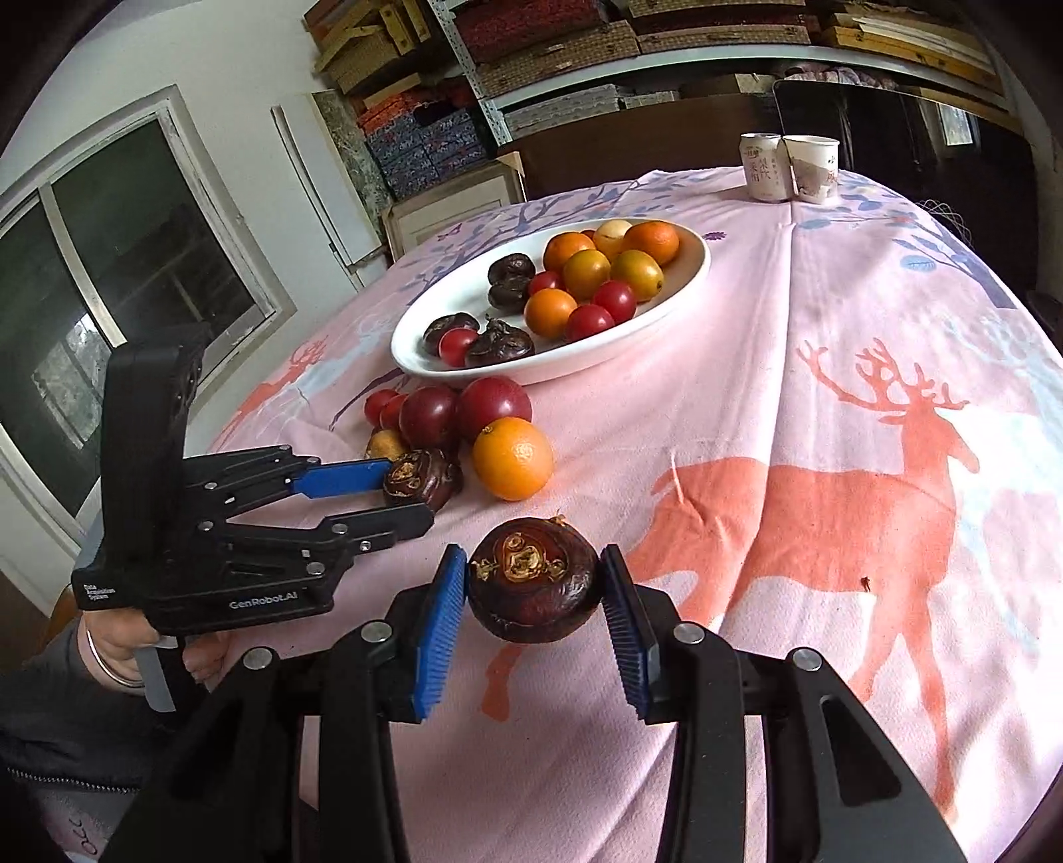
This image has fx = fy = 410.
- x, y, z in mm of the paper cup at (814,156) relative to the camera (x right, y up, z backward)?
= 322, 341, -292
